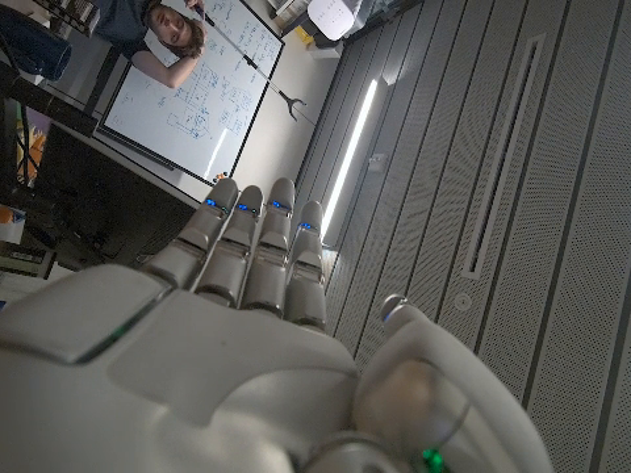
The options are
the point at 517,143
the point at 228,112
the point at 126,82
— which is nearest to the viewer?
the point at 517,143

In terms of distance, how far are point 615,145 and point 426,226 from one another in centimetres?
77.7

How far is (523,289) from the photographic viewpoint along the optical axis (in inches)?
46.03

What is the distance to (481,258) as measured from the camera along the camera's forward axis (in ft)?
4.368

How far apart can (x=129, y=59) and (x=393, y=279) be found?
5.994ft

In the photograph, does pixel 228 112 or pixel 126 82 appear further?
pixel 228 112

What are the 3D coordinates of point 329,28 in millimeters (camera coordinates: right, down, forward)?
(99, -1383, 2127)

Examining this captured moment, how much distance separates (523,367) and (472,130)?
1127mm

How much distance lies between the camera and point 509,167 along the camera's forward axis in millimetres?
1383

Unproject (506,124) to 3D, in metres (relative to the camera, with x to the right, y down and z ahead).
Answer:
(0.961, -0.521, 1.469)

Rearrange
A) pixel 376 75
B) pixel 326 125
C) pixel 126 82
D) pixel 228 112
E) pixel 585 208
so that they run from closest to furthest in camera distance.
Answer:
pixel 585 208
pixel 126 82
pixel 228 112
pixel 376 75
pixel 326 125

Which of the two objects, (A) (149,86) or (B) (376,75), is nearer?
(A) (149,86)

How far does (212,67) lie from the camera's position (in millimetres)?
1996

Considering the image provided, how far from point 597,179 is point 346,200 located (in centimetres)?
129.9

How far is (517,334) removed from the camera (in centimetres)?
113.1

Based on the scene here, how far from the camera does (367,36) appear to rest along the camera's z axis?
9.037ft

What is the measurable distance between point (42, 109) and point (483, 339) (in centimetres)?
148.2

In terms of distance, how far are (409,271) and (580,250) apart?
699mm

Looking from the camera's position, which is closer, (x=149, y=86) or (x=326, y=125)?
(x=149, y=86)

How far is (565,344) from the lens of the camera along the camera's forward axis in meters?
1.019

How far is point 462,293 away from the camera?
4.391 ft

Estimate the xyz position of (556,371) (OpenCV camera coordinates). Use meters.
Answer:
(0.852, 0.441, 1.012)

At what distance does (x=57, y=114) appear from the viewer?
1.594 feet
